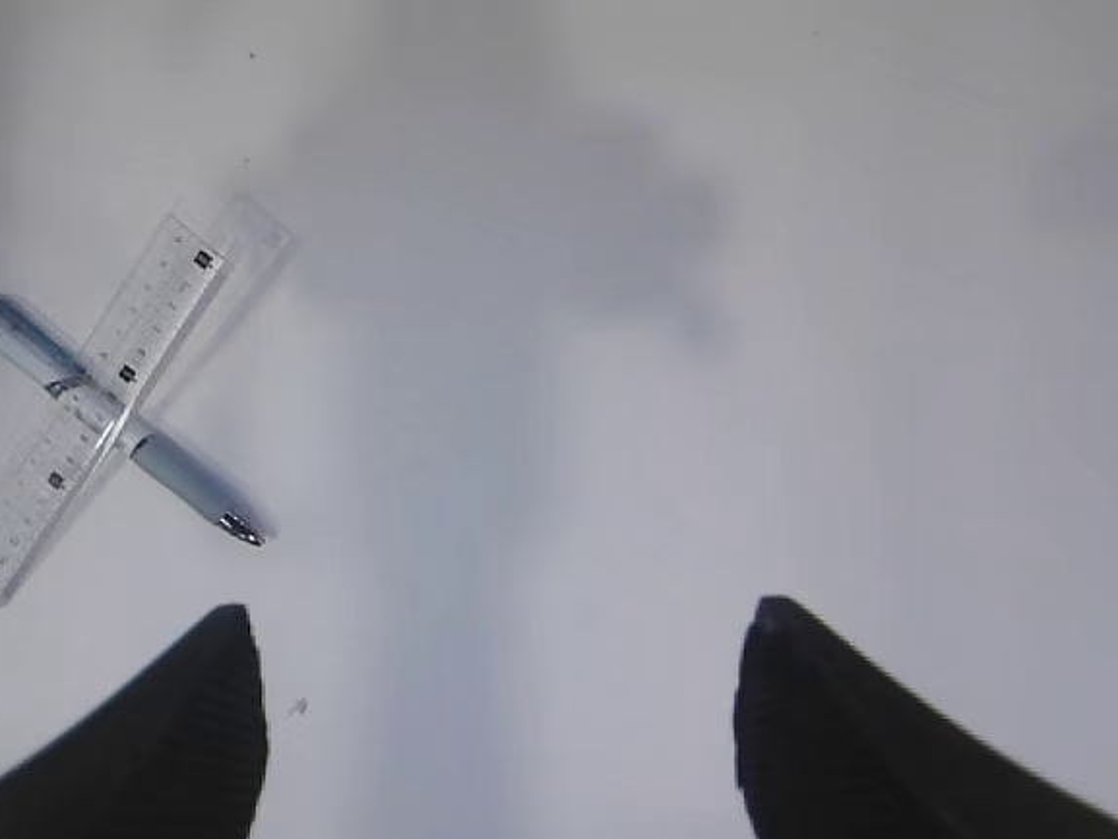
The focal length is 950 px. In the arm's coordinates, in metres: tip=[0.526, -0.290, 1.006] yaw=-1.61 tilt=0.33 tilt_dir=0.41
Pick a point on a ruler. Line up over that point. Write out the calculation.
Ruler: pixel (177, 276)
Where the gripper would land: (569, 424)
Error right in the picture ≈ -0.133 m
Error up in the picture ≈ 0.051 m
Picture right, in the arm's axes = (cos(yaw), sin(yaw)) = (cos(-1.61), sin(-1.61)) = (-0.039, -0.999)
Picture up, in the arm's axes = (-sin(yaw), cos(yaw)) = (0.999, -0.039)
Move = error right × picture right + error up × picture up = -0.133 × (-0.039, -0.999) + 0.051 × (0.999, -0.039) = (0.056, 0.131) m
New position = tip + move = (0.526, -0.290) + (0.056, 0.131) = (0.582, -0.159) m
Distance to move = √(0.056² + 0.131²) = 0.142 m
Lined up to begin with (within 0.02 m)? 0.142 ≥ 0.02, so no
